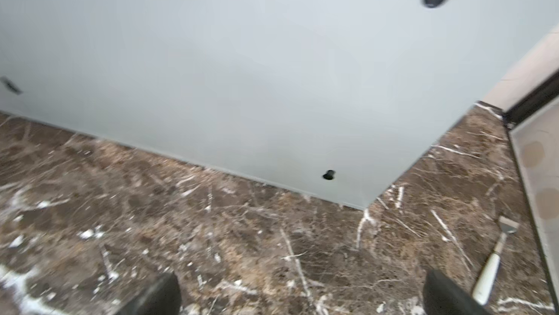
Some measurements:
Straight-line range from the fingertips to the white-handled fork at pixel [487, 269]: 15.2in.
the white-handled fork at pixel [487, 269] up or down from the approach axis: Down.
